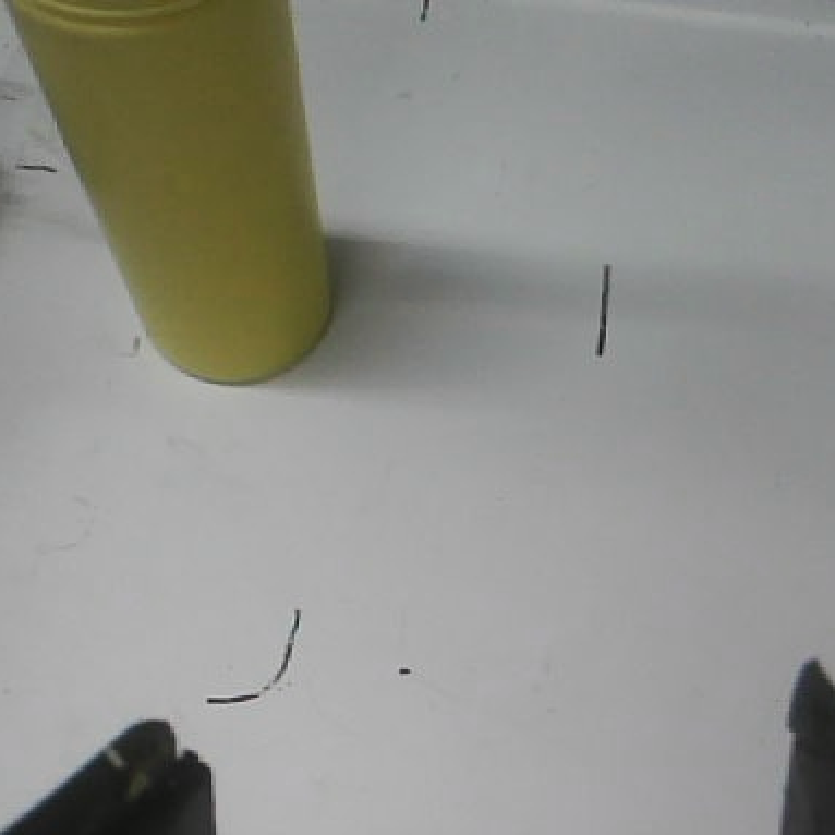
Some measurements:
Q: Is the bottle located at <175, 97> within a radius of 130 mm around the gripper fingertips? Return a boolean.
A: false
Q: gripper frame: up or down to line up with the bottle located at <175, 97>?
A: up
